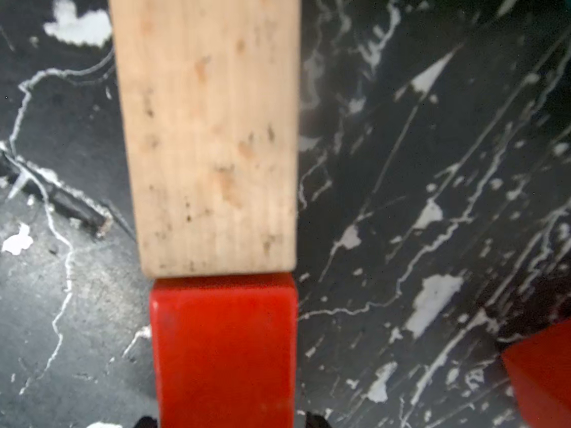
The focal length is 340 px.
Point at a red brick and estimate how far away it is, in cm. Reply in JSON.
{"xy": [223, 379], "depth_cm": 7.3}
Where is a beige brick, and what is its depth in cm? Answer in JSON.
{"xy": [213, 106], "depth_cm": 6.1}
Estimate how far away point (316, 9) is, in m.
0.080
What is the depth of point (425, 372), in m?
0.107
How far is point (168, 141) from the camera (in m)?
0.062
